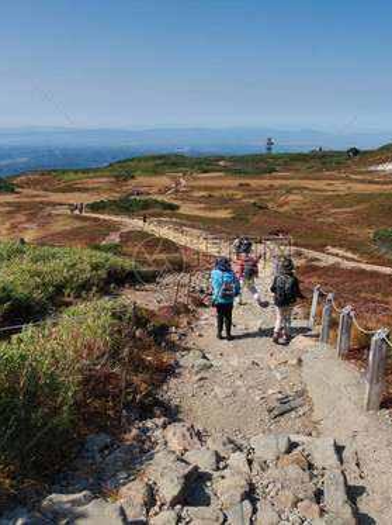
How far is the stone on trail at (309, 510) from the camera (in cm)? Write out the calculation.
Opposite edges: (296, 509), (322, 509)
True span ≈ 31.7 cm
Apparent span = 322 - 296 = 26 px
Focal length ≈ 420 px
Depth = focal length * true span / apparent span = 420 * 31.7 / 26 = 512.1 cm
